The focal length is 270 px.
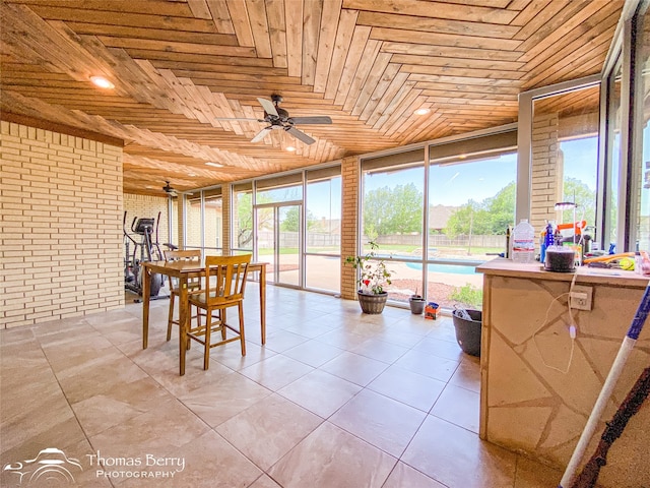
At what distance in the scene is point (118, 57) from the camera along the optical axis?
2262 millimetres

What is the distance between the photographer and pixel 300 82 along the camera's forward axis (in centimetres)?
264

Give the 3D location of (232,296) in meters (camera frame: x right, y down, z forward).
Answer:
(-0.94, 0.53, 2.75)

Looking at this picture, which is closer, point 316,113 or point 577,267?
point 577,267

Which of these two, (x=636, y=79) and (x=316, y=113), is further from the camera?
(x=316, y=113)

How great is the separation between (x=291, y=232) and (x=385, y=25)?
15.8ft

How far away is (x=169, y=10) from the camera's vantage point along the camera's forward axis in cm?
179

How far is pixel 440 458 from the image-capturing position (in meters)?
1.50

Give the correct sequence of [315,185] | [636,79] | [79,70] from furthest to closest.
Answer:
[315,185] > [79,70] > [636,79]

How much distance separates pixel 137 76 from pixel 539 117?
412 cm

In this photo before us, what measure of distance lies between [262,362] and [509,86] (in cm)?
372

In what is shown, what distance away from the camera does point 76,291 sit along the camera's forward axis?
3988mm

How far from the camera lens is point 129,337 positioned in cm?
318

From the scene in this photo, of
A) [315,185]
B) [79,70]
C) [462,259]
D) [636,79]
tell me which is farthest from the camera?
[315,185]

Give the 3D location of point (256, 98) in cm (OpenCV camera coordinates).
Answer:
(-69, -146, 272)

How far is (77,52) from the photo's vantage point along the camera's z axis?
2215mm

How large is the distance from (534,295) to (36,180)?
18.4 feet

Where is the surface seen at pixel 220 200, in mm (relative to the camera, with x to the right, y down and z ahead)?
(-3076, -1275, 8023)

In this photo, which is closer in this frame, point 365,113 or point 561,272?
point 561,272

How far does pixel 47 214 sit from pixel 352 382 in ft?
15.1

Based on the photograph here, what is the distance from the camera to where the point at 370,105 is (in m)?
3.13

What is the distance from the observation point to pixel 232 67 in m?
2.40

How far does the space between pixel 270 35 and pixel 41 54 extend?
6.45 ft
